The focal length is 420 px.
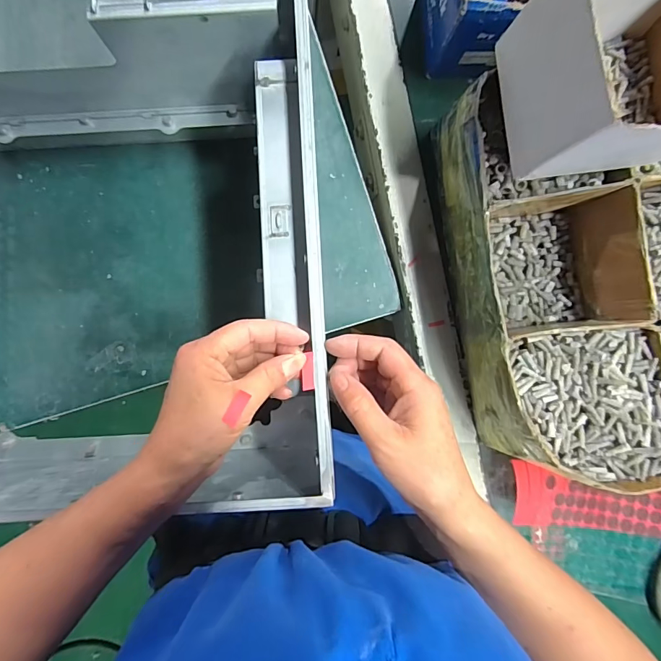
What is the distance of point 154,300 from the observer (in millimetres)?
481

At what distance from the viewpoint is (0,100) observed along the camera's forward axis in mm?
363

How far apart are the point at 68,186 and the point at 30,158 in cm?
5.9

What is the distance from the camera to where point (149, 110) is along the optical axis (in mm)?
400

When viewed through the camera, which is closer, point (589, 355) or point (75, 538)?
point (75, 538)

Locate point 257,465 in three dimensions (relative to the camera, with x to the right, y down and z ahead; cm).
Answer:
(-6.5, 11.5, 37.0)

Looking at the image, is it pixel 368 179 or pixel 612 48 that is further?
pixel 368 179

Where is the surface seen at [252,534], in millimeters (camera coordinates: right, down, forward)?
(-59, 149, 320)

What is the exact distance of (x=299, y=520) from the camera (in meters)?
0.329

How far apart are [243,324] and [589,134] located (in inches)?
10.13

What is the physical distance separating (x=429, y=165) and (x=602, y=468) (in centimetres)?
34.6

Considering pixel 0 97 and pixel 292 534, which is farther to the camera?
pixel 0 97

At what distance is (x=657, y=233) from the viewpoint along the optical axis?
0.392 m

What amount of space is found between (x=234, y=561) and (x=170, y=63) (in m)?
0.395

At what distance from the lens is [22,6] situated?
0.462 m

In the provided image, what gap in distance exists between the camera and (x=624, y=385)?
39.3 cm

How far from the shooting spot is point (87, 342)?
478 mm

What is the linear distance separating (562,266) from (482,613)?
14.70 inches

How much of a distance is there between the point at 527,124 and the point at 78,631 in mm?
663

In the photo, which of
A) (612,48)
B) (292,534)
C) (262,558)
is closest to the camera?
(262,558)

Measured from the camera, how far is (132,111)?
0.400m

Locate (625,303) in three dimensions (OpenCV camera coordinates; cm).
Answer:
(27.3, -2.9, 41.0)

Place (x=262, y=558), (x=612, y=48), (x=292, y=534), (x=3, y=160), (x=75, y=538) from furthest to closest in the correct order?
1. (x=3, y=160)
2. (x=612, y=48)
3. (x=292, y=534)
4. (x=262, y=558)
5. (x=75, y=538)
